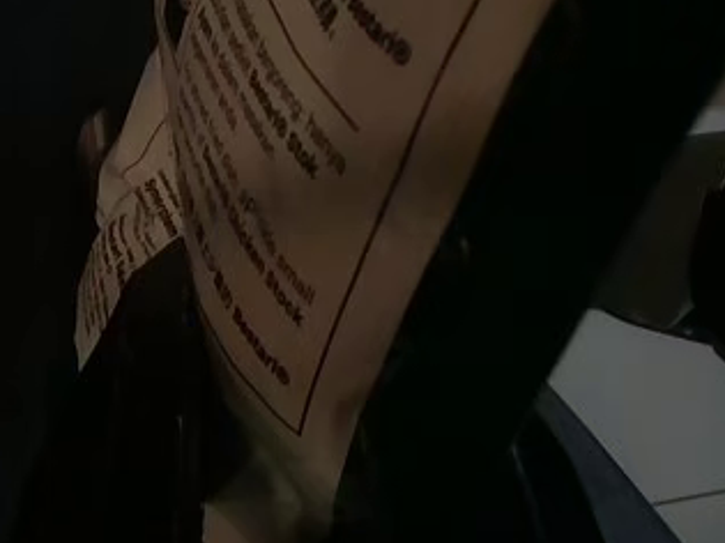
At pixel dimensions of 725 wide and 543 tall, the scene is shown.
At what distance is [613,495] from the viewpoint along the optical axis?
7.7cm

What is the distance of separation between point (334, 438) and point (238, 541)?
0.063 feet

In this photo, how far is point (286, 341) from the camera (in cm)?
6.7

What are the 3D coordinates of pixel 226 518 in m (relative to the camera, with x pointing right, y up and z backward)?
(-0.012, -0.021, -0.081)

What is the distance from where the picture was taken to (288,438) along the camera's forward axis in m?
0.07

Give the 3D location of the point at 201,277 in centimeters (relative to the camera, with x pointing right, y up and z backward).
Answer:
(-1.4, 0.0, -7.7)

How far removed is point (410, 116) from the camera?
0.06 meters

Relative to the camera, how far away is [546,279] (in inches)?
2.50

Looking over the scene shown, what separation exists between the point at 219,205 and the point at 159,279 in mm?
13

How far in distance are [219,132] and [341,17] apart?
0.053ft

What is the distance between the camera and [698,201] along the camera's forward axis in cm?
34.6

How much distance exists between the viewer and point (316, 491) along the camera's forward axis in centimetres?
7.2

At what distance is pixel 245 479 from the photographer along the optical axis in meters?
0.08

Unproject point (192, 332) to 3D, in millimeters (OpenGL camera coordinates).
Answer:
(-14, -5, -77)

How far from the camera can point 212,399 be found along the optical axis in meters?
0.08

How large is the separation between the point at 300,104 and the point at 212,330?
0.071ft
